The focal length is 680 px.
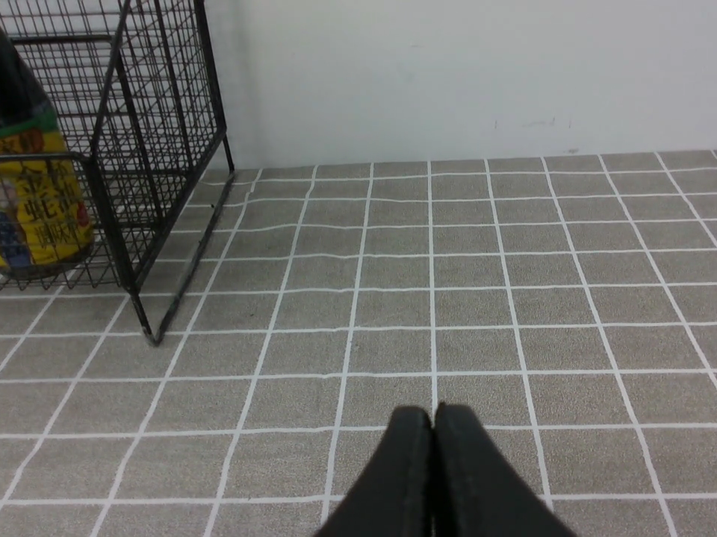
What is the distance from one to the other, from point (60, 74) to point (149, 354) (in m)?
0.28

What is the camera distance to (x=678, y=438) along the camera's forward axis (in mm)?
311

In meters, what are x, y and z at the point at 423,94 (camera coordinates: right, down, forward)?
(0.053, -0.143, 0.555)

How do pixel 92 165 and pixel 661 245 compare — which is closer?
pixel 92 165

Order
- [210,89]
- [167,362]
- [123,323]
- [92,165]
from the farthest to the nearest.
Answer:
[210,89]
[123,323]
[167,362]
[92,165]

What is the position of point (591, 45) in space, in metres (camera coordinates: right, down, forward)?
(0.182, -0.174, 0.521)

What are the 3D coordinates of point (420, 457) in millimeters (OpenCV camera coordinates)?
(9, 26, 94)

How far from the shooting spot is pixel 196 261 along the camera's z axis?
480 mm

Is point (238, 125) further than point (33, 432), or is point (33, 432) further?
point (238, 125)

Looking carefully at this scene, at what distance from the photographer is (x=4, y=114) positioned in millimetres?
348

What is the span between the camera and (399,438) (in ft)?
0.33

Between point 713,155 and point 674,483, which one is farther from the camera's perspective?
point 713,155

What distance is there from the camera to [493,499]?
82mm

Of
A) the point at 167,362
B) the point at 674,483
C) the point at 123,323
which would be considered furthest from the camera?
the point at 123,323

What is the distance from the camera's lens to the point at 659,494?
28.6 centimetres

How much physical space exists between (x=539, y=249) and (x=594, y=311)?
74mm

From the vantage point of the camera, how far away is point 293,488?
1.009 feet

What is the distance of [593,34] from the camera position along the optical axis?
0.52 metres

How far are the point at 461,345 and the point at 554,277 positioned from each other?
93 millimetres

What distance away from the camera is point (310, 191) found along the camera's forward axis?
1.829 feet

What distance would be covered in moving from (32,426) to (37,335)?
8.0 cm

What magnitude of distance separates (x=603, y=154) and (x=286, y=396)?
0.36 m

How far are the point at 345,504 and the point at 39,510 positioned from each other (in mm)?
279
